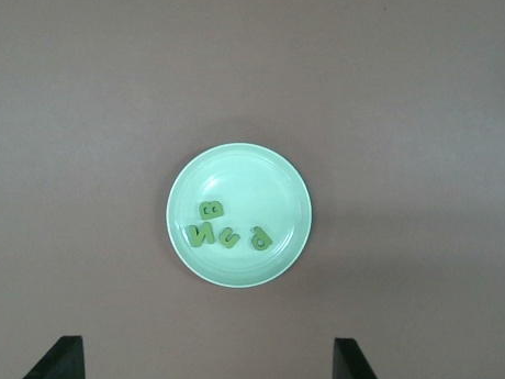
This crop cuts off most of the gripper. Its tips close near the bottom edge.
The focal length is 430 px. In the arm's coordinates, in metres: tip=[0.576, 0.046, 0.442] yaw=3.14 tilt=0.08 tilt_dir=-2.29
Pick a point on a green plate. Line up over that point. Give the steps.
Green plate: pixel (239, 208)
Going straight down, the gripper lands at: (213, 235)
Error right in the picture ≈ 0.039 m
Error up in the picture ≈ 0.039 m
Picture right, in the arm's axes = (cos(yaw), sin(yaw)) = (cos(3.14), sin(3.14)) = (-1.000, 0.002)
Picture up, in the arm's axes = (-sin(yaw), cos(yaw)) = (-0.002, -1.000)
Move = error right · picture right + error up · picture up = 0.039 · (-1.000, 0.002) + 0.039 · (-0.002, -1.000) = (-0.039, -0.039) m
Goal = tip + move = (0.576, 0.046) + (-0.039, -0.039) = (0.537, 0.007) m
Distance to move = √((-0.039)² + (-0.039)²) = 0.055 m
Lined up before moving (within 0.02 m)? 0.055 ≥ 0.02, so no
